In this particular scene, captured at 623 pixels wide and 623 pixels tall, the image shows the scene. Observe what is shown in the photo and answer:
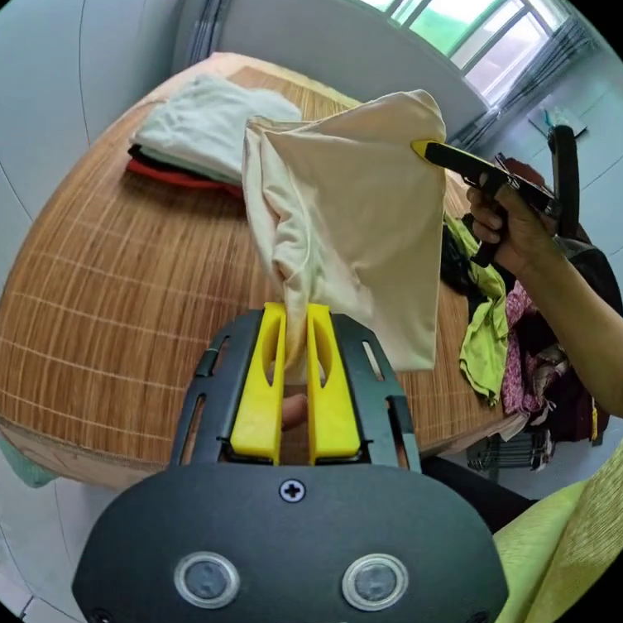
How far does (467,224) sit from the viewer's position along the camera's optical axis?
86.9 centimetres

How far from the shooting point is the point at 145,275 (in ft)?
0.93

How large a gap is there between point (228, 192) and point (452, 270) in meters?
0.65

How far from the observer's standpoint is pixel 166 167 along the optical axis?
0.33 metres

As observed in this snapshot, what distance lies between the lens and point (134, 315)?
0.856 feet

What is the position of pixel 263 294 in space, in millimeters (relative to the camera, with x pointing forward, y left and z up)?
(357, 74, 27)

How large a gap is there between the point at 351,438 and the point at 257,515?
36 millimetres

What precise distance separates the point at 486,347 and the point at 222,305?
753mm

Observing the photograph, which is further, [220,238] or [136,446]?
[220,238]

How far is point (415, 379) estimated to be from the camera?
45.4cm

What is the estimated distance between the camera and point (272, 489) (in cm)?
4.6

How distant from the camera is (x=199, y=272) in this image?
329mm

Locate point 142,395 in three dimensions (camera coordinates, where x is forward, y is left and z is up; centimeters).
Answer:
(23.6, 21.1, -10.7)

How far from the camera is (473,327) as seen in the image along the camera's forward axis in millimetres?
621

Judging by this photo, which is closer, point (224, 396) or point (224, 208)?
point (224, 396)

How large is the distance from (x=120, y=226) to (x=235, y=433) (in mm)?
393

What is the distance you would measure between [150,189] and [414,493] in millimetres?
497

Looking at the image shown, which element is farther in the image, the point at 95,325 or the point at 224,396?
the point at 95,325

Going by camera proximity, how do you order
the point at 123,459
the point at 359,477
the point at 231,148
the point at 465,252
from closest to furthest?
the point at 359,477
the point at 123,459
the point at 231,148
the point at 465,252

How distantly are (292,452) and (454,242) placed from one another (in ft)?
2.45

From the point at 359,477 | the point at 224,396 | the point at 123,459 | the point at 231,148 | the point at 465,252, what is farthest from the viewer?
the point at 465,252

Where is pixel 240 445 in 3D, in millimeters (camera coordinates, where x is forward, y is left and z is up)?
(61, 20, -40)

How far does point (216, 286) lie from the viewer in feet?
1.10
